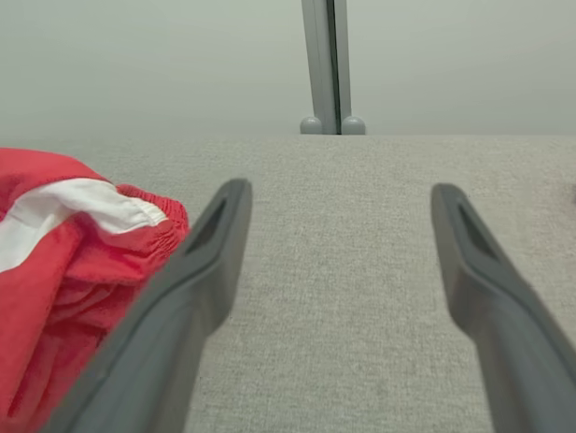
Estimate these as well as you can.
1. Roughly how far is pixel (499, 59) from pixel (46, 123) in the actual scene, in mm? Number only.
805
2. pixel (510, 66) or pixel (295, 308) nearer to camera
pixel (295, 308)
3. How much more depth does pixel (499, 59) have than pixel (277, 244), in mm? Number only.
292
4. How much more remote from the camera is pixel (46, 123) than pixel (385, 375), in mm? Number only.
653
